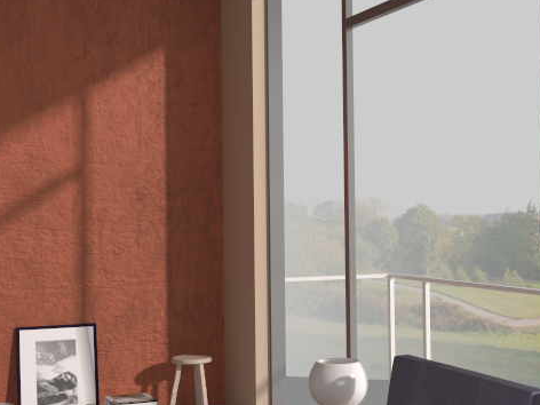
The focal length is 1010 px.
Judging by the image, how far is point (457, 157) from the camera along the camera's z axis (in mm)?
22329

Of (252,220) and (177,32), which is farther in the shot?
(177,32)

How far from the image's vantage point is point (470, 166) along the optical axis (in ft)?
73.0

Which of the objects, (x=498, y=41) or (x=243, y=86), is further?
(x=498, y=41)

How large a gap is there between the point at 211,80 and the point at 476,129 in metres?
16.6

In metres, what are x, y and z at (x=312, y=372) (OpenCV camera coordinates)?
(0.16, 0.63, 3.79)

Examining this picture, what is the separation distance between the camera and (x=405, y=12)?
22737 mm

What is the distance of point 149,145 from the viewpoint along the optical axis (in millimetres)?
6259

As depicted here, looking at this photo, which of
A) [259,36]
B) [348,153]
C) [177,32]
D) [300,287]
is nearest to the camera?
[348,153]

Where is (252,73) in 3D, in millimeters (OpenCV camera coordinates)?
(-102, -749, 5890)

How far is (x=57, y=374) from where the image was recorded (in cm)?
599

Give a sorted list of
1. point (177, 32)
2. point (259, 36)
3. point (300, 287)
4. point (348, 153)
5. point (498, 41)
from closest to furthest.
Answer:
point (348, 153) < point (259, 36) < point (177, 32) < point (498, 41) < point (300, 287)

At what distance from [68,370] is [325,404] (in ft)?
8.72

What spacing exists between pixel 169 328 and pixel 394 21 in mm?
17577

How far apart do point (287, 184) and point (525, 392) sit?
68.3 ft

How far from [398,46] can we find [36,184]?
694 inches

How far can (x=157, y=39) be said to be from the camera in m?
6.28

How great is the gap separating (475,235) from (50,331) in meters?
17.2

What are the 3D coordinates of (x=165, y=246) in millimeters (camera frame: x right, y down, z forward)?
(-642, 270, 6286)

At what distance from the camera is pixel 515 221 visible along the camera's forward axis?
71.9 ft

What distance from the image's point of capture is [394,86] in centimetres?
2280

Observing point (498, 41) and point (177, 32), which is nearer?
point (177, 32)

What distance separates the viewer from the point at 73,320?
609 cm
